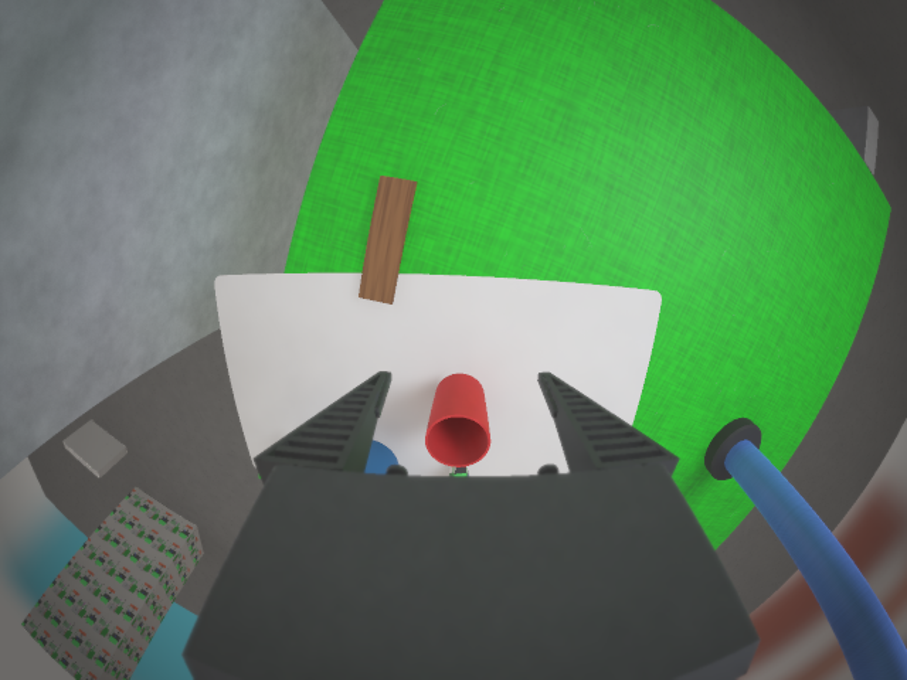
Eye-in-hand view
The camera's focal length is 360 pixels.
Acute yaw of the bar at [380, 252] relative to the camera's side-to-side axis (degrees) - 77 deg
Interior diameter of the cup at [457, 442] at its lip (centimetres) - 5 cm
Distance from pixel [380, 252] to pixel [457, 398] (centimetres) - 14 cm
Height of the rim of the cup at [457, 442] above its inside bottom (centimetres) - 7 cm
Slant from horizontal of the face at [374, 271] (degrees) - 0 deg
